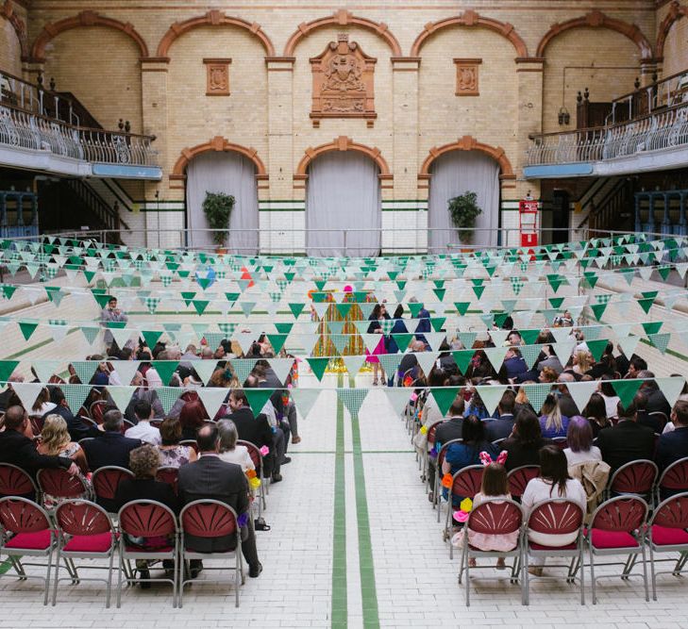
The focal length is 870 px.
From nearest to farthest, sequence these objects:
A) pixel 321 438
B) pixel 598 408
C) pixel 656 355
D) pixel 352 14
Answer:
pixel 598 408 → pixel 321 438 → pixel 656 355 → pixel 352 14

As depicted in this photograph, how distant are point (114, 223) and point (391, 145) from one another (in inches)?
349

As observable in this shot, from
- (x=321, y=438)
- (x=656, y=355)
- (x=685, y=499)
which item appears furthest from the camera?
(x=656, y=355)

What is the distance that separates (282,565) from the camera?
8141 millimetres

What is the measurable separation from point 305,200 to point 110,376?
15.8m

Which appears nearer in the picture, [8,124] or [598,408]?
[598,408]

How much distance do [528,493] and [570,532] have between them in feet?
1.47

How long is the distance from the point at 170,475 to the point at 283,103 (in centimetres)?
2052

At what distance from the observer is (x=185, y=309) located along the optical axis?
21797 millimetres

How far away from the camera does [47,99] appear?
25.3m

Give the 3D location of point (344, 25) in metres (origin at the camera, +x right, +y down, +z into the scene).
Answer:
(0.03, -8.78, 26.59)

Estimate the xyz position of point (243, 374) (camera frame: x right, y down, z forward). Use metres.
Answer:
(-1.10, 0.66, 9.57)

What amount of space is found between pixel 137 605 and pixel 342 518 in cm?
276

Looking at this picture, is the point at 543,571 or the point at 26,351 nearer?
the point at 543,571

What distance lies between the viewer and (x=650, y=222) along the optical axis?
77.3ft

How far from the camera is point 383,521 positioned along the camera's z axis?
9328mm

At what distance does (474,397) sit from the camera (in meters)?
9.49

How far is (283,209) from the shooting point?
2716 centimetres

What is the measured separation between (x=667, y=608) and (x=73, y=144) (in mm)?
19922

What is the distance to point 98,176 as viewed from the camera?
80.1 ft

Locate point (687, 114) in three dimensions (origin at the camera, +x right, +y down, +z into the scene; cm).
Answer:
(746, -434, 1898)

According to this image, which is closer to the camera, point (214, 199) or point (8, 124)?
point (8, 124)

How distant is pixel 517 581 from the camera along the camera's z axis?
24.9 ft
